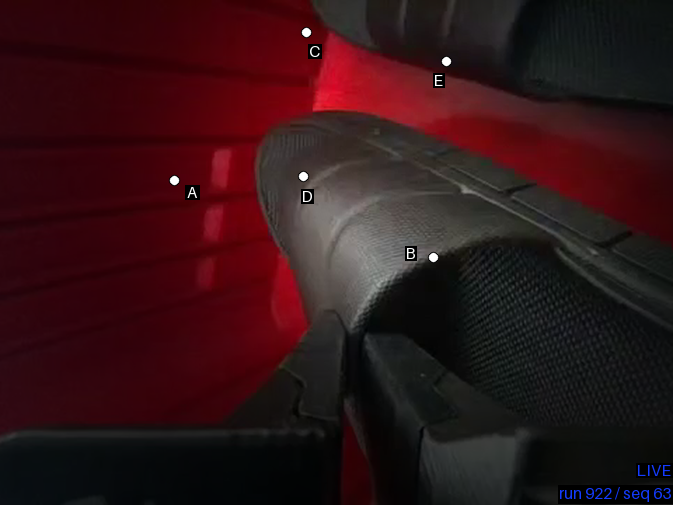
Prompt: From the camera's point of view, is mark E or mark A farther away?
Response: Mark A

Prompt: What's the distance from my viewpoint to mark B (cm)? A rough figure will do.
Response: 10 cm

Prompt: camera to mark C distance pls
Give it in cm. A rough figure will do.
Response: 22 cm

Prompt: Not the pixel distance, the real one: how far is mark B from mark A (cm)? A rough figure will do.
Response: 14 cm

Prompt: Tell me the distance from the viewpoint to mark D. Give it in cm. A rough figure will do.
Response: 15 cm

